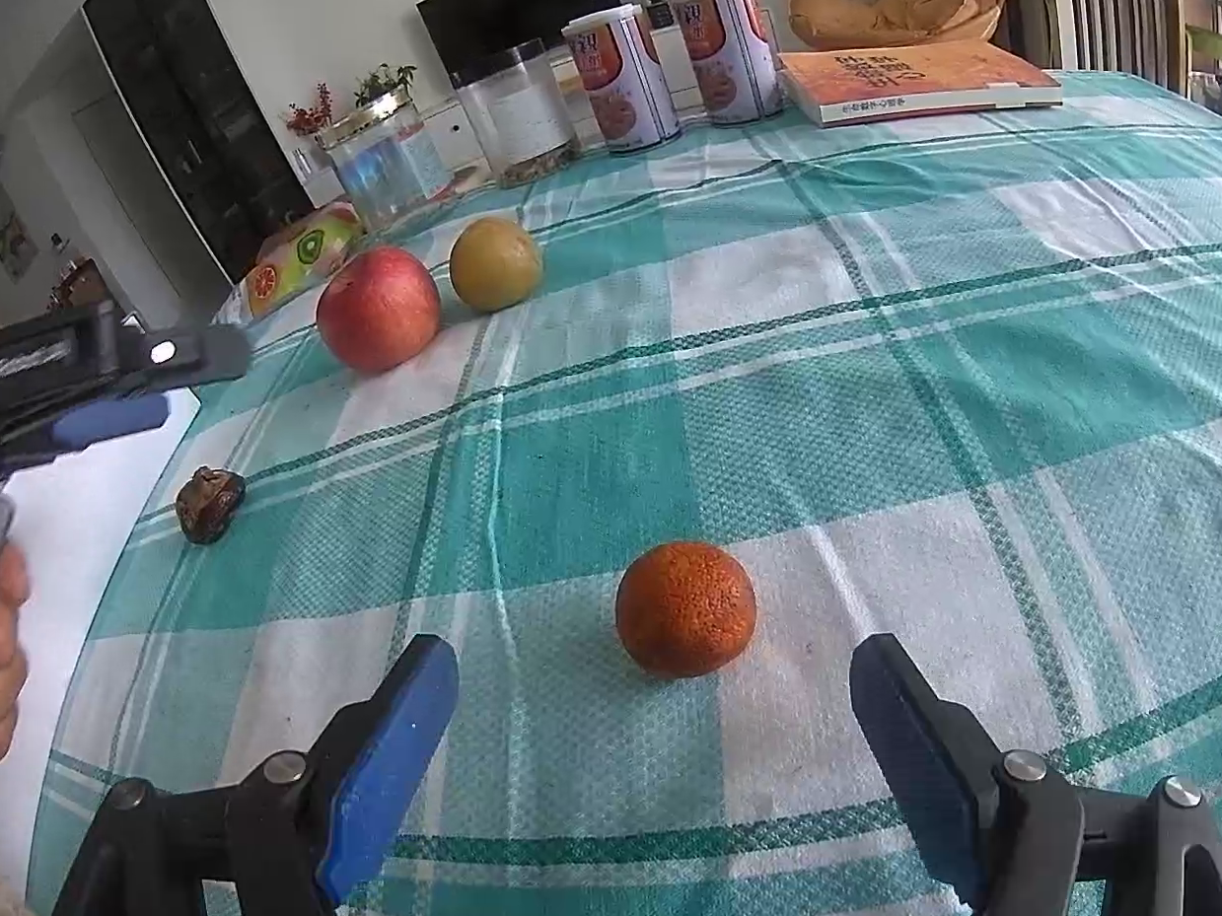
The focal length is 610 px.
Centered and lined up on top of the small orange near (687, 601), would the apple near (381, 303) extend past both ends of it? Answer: yes
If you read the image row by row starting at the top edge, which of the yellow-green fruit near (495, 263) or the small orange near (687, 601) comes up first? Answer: the yellow-green fruit
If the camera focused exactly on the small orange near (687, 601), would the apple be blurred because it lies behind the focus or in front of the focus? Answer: behind the focus
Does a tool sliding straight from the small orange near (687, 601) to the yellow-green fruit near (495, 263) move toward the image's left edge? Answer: yes
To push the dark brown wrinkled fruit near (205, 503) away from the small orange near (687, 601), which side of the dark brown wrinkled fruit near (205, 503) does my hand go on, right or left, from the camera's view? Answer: right
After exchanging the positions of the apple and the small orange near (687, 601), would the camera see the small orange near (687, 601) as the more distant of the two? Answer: yes
